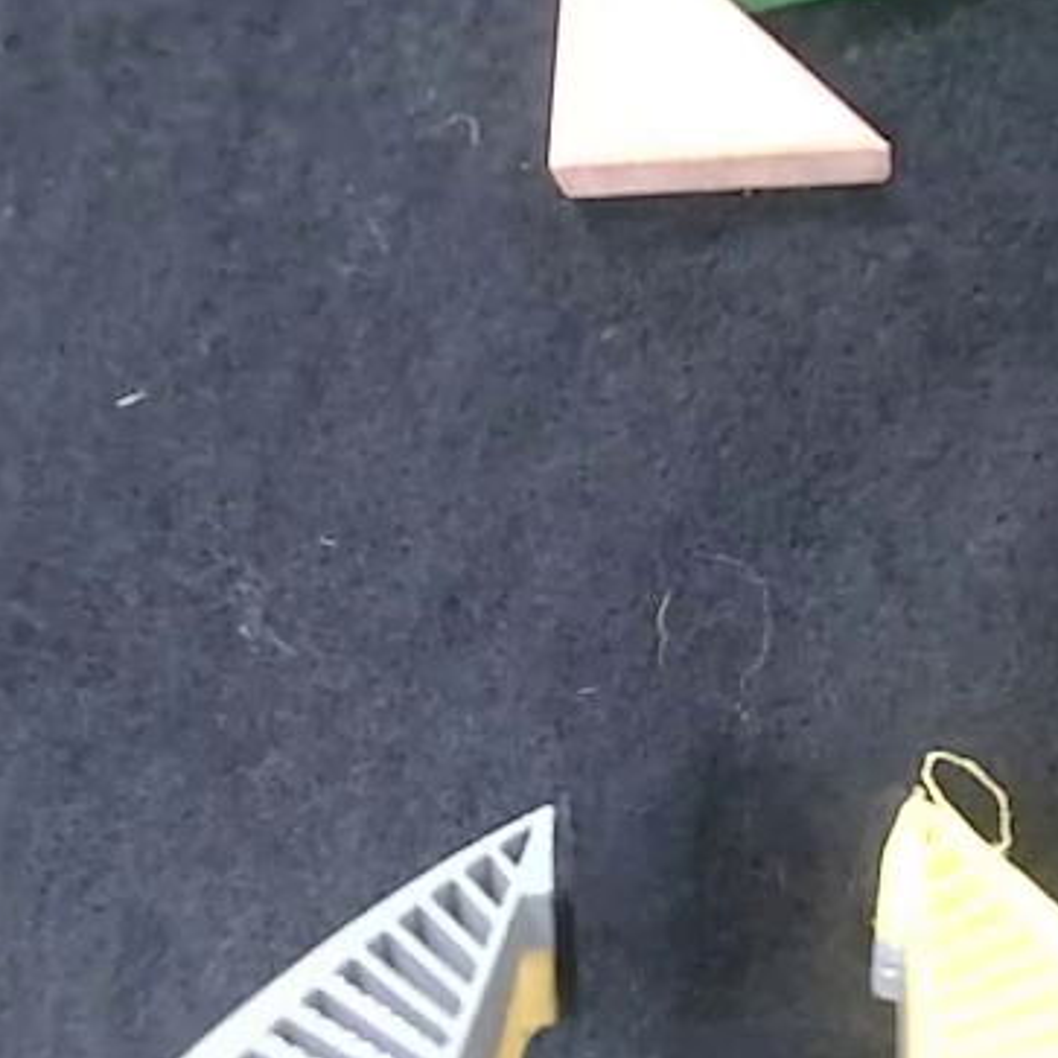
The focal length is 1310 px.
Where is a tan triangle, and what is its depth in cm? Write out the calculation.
Location: (700, 97)
Endpoints: (552, 83), (823, 83)
Size in the image = 823 - 552 = 271 px
Actual size ~ 3.0 cm
Distance from the camera = focal length * actual size / size in the image = 1310 * 3.0 / 271 = 14.5 cm
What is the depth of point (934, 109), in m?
0.14
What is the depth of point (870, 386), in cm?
14.3
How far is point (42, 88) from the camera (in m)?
0.17
